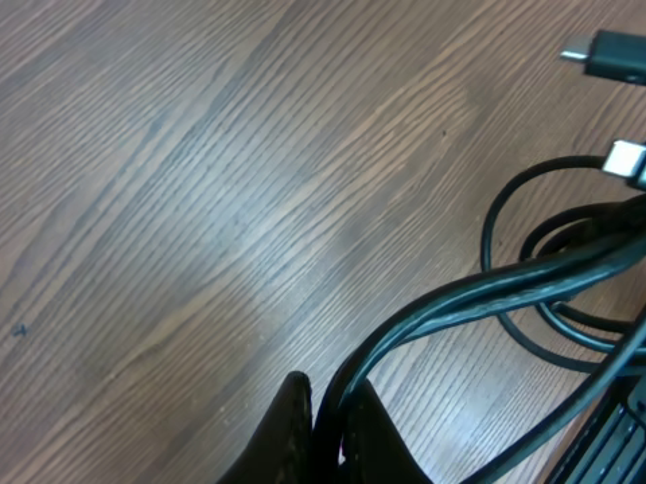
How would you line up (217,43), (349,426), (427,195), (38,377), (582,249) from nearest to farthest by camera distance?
1. (349,426)
2. (582,249)
3. (38,377)
4. (217,43)
5. (427,195)

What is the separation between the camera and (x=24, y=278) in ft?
1.09

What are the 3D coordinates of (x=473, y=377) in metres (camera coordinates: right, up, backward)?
(0.142, -0.128, -0.407)

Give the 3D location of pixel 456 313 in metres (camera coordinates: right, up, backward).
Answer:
(0.030, -0.016, -0.098)

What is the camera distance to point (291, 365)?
0.37 m

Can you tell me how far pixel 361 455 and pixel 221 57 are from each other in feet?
1.23

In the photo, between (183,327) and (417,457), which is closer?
(183,327)

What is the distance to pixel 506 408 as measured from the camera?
0.41 meters

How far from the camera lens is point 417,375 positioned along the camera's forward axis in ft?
1.30

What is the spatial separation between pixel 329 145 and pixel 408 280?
0.14 m

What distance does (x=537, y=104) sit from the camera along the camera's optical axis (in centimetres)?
44.2

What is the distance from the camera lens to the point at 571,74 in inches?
17.84

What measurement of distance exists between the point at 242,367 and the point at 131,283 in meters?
0.11

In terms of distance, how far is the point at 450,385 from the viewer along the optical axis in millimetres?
402

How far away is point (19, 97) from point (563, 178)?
1.618 feet

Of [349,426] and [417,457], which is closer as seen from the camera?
[349,426]

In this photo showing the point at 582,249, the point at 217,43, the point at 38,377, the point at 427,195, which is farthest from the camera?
the point at 427,195

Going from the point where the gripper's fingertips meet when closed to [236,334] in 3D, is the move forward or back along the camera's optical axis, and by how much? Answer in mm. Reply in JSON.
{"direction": "forward", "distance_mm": 267}

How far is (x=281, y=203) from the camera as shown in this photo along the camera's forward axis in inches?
14.87

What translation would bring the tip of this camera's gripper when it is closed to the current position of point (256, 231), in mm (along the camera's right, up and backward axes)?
(-58, 42, -276)

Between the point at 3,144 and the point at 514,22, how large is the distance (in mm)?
476

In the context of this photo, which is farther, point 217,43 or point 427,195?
point 427,195

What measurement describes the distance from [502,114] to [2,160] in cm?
43.8

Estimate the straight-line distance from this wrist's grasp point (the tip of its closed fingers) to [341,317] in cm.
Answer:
29.0

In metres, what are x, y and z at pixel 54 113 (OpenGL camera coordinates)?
(-0.208, 0.100, -0.343)

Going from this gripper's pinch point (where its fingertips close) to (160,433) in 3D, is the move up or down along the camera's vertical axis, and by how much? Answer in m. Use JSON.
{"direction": "down", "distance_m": 0.117}

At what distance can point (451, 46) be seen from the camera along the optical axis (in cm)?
42.4
